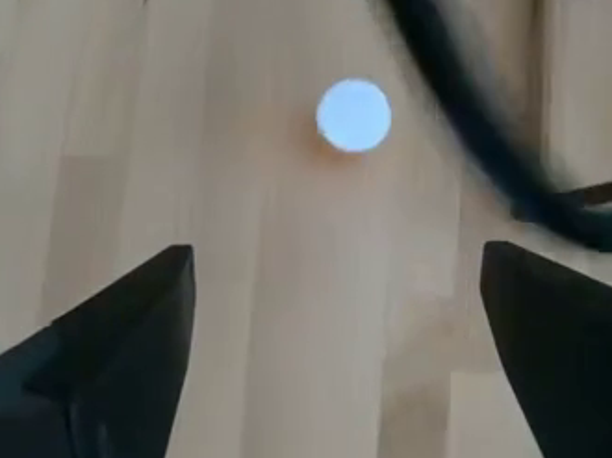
Q1. How far away from the fingertips is the white cap at column 355, row 106?
A1. Distance is 26.3 cm.

